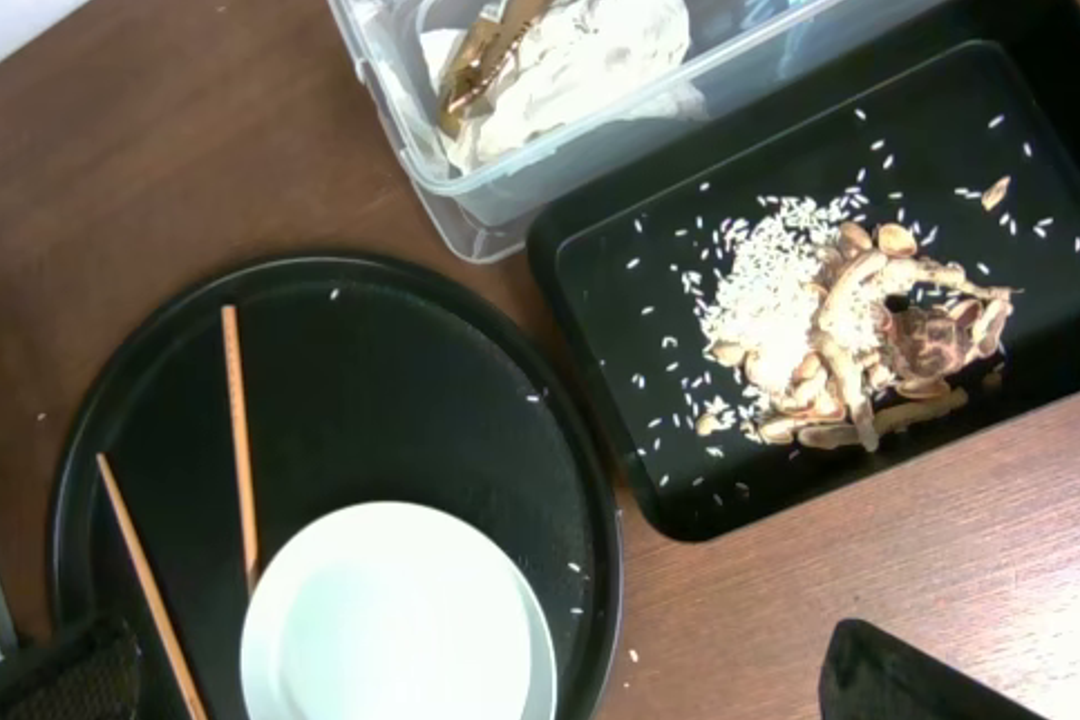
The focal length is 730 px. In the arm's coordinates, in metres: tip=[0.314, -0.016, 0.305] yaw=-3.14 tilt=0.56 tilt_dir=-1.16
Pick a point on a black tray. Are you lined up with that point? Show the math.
Black tray: at (408, 408)
Spot straight below the gripper: (611, 500)
Offset right in the picture ≈ -0.118 m
Offset up in the picture ≈ 0.050 m
Picture right, in the arm's axes = (cos(yaw), sin(yaw)) = (cos(-3.14), sin(-3.14)) = (-1.000, -0.002)
Picture up, in the arm's axes = (-sin(yaw), cos(yaw)) = (0.002, -1.000)
Move = offset right × picture right + offset up × picture up = -0.118 × (-1.000, -0.002) + 0.050 × (0.002, -1.000) = (0.118, -0.050) m
Goal = tip + move = (0.314, -0.016) + (0.118, -0.050) = (0.432, -0.066) m
Length of the move = √(0.118² + (-0.050)²) = 0.128 m
Lined up (within 0.02 m)? 0.128 ≥ 0.02, so no
